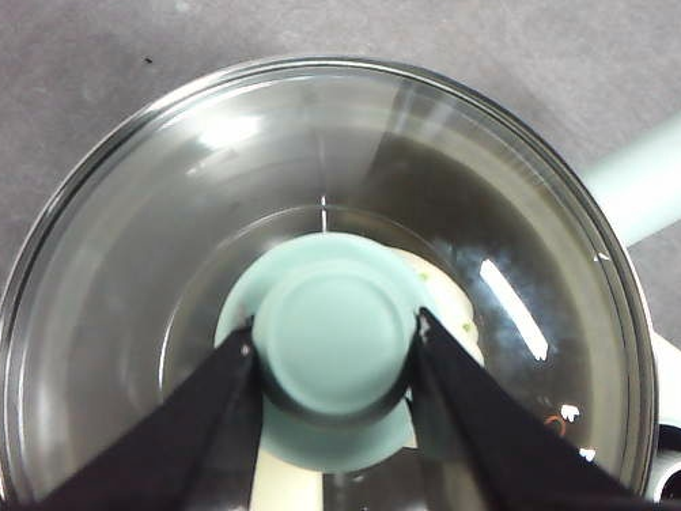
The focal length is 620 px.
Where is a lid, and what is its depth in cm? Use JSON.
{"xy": [267, 154], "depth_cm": 17.5}
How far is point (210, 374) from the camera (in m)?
0.10
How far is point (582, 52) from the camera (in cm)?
34.6
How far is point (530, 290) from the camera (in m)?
0.16
